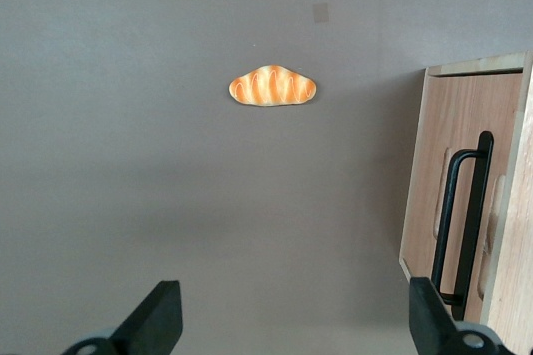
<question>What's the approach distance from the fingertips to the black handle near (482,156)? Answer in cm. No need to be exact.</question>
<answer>22</answer>
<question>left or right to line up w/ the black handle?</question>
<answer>right</answer>
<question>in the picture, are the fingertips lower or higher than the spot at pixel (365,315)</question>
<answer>higher</answer>
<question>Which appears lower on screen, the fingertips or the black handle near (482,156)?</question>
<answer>the fingertips</answer>
